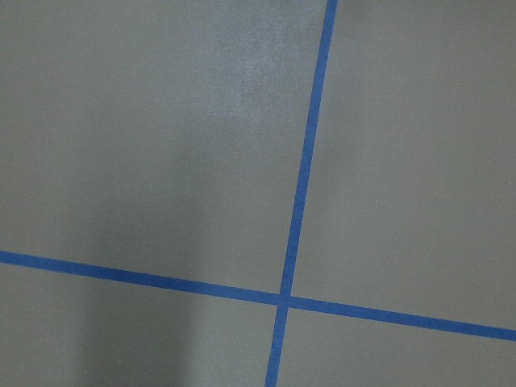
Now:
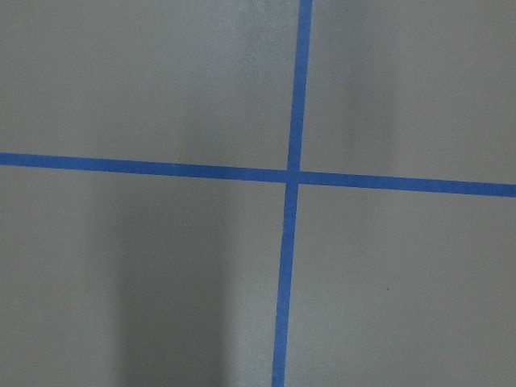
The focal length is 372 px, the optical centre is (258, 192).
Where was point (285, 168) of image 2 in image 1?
[277, 291]
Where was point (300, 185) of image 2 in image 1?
[289, 309]
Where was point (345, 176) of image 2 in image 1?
[329, 303]
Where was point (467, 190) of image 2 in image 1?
[429, 325]
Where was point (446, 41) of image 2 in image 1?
[419, 197]
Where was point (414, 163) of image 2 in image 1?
[388, 297]
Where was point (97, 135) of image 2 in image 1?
[111, 246]
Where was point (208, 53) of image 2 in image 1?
[221, 184]
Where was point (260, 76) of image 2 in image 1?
[264, 209]
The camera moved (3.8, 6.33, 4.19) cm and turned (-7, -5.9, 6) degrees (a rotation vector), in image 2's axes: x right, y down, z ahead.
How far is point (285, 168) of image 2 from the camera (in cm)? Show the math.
Same point in image 1: (277, 291)
Lens distortion: small
Corrected for the turn = (277, 291) rotated by (7, 5.9, -6) degrees = (323, 240)
Parallax in y = 240 - 168 = 72 px
Pixels from centre = 240 - 192 = 48 px
Depth = (focal length * move down - pixels from centre * move ahead) / parallax = (372 * 6.33 - 48 * 4.19) / 72 = (2354.76 - 201.12) / 72 = 2153.64 / 72 = 29.9 cm
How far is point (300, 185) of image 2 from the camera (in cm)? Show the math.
Same point in image 1: (289, 309)
Lens distortion: small
Corrected for the turn = (289, 309) rotated by (7, 5.9, -6) degrees = (336, 256)
Parallax in y = 256 - 185 = 71 px
Pixels from centre = 256 - 192 = 64 px
Depth = (focal length * move down - pixels from centre * move ahead) / parallax = (372 * 6.33 - 64 * 4.19) / 71 = (2354.76 - 268.16) / 71 = 2086.6 / 71 = 29.4 cm
